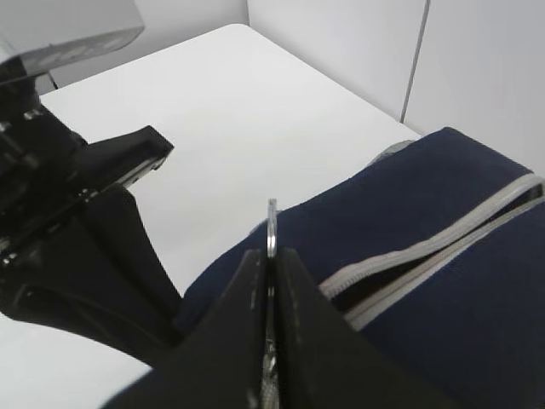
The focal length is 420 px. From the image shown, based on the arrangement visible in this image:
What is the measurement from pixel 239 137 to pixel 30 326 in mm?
340

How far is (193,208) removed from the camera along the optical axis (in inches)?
20.13

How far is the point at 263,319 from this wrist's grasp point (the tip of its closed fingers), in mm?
32

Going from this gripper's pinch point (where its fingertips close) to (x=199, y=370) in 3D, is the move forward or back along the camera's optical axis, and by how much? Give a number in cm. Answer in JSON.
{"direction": "back", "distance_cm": 5.6}

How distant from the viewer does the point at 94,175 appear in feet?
0.71

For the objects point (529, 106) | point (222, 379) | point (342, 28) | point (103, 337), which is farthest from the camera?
point (342, 28)

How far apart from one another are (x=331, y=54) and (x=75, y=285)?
600 mm

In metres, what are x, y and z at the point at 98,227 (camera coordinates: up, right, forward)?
(-0.017, -0.079, 0.188)

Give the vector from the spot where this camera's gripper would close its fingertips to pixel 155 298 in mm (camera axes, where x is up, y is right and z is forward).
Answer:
(-22, -50, 59)

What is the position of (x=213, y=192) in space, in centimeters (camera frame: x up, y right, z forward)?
(-0.5, -7.7, 52.6)

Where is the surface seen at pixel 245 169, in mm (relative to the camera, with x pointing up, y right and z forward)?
(25, -38, 552)

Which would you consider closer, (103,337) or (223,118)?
(103,337)

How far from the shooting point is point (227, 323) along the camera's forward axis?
8.0 cm

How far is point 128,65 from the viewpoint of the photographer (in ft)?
2.54

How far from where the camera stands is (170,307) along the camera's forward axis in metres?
0.18

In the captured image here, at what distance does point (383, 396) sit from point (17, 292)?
0.563 feet

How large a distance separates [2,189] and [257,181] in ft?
1.22

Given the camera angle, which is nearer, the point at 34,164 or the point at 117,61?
the point at 34,164

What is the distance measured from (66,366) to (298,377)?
392 millimetres

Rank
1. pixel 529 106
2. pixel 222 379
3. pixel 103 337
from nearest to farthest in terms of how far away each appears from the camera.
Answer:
pixel 222 379 → pixel 103 337 → pixel 529 106

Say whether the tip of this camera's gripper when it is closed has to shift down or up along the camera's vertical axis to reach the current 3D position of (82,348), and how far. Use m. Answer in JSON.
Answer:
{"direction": "down", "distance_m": 0.123}

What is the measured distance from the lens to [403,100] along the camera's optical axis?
0.59 metres

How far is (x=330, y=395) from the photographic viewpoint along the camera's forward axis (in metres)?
0.06

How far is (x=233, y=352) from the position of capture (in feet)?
0.23

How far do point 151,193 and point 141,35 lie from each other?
402mm

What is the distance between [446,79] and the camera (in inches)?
20.27

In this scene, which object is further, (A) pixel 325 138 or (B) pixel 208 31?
(B) pixel 208 31
